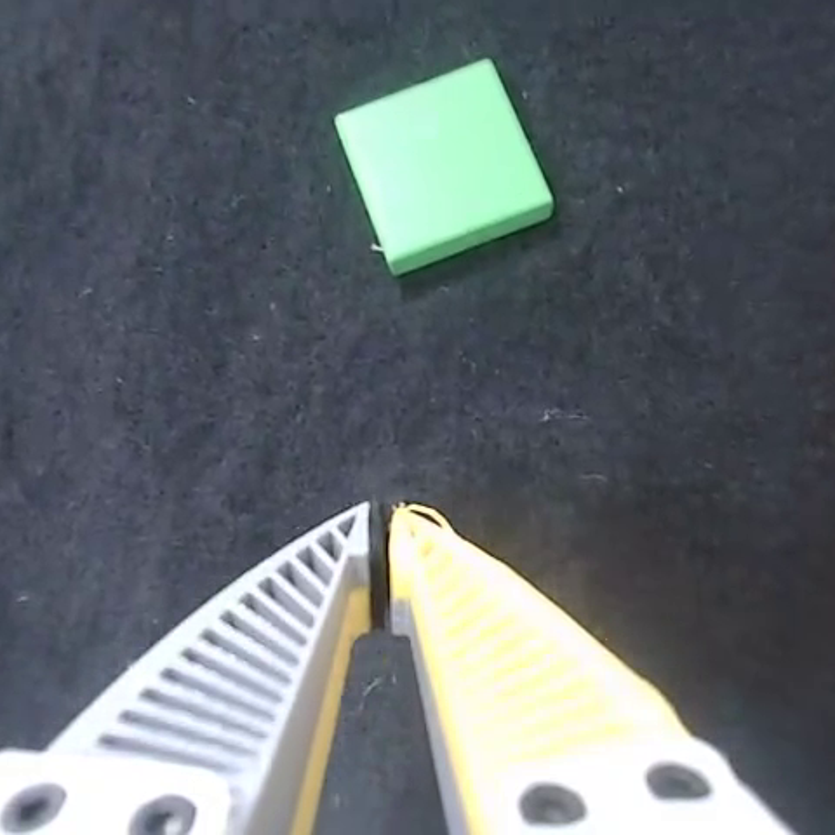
The width across the green square works out to 3 centimetres.
From the viewpoint of this photo, the green square is 16 centimetres away.
